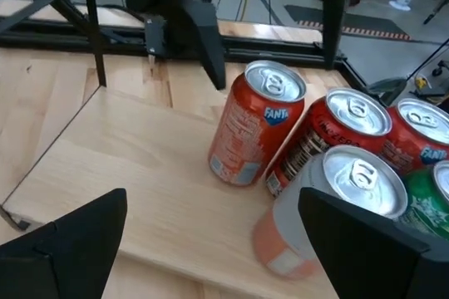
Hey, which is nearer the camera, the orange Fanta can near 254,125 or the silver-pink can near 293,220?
Weighing the orange Fanta can near 254,125 against the silver-pink can near 293,220 for camera distance, the nearer is the silver-pink can.

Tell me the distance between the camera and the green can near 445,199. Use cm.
From the lens, the green can near 445,199 is about 17.3 cm away.

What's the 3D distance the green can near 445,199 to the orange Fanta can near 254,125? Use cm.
The Euclidean distance from the green can near 445,199 to the orange Fanta can near 254,125 measures 13.6 cm.

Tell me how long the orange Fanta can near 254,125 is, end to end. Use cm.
The actual length of the orange Fanta can near 254,125 is close to 12.9 cm.

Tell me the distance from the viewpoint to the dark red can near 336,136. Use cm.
In this image, the depth of the dark red can near 336,136 is roughly 21.5 cm.

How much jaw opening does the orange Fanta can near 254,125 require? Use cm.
The orange Fanta can near 254,125 is roughly 6.4 cm across.

